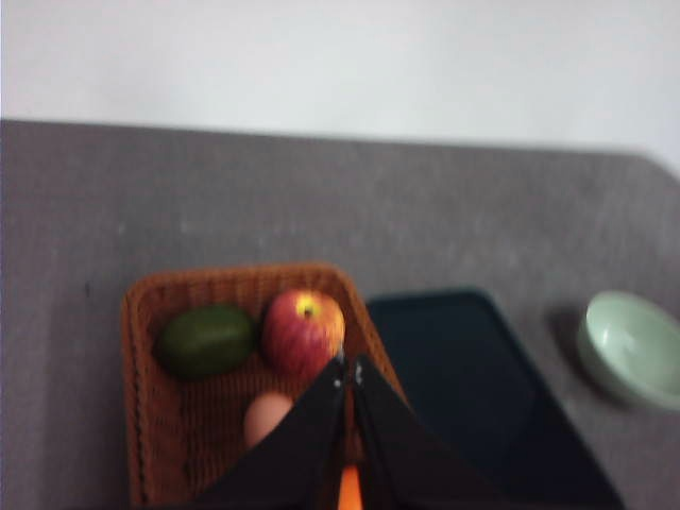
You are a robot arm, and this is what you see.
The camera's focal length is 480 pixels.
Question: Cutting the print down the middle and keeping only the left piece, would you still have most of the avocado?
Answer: yes

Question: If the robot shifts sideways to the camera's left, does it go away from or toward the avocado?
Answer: toward

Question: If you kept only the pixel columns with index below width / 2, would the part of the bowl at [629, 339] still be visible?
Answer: no

